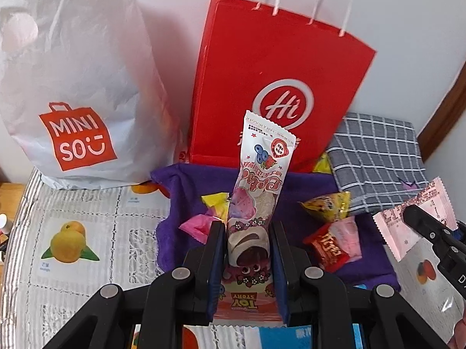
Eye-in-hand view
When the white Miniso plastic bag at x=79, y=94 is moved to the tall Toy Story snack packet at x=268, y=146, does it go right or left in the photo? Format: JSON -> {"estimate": "right"}
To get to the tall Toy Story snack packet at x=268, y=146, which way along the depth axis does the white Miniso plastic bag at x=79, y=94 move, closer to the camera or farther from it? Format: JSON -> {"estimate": "closer"}
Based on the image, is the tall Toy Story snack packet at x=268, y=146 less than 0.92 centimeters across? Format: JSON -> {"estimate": false}
